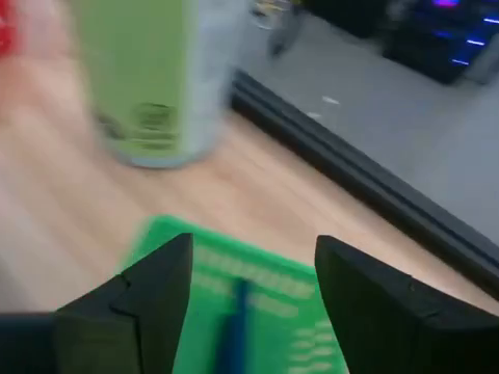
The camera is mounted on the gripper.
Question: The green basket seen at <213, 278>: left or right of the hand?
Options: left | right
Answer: left

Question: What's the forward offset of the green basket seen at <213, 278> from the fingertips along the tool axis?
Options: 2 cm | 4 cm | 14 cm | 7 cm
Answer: 7 cm

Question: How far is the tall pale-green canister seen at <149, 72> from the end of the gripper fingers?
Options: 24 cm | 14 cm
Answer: 14 cm

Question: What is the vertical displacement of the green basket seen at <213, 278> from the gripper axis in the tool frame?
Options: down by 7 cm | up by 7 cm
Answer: down by 7 cm

